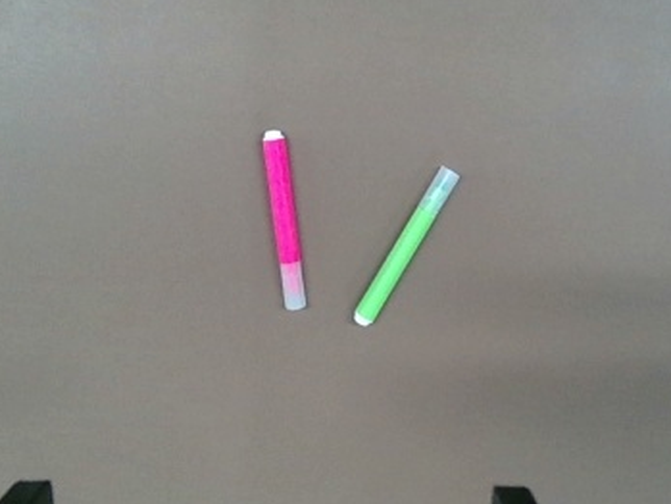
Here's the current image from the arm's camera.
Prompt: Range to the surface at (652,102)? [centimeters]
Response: ~54.2 cm

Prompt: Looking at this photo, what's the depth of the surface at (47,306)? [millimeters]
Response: ~563 mm

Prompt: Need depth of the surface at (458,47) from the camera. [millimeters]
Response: ~533 mm

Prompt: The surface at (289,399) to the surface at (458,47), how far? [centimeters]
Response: ~29.3 cm

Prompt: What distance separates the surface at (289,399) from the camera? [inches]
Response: ~22.8 in

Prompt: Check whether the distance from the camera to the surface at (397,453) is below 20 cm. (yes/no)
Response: No

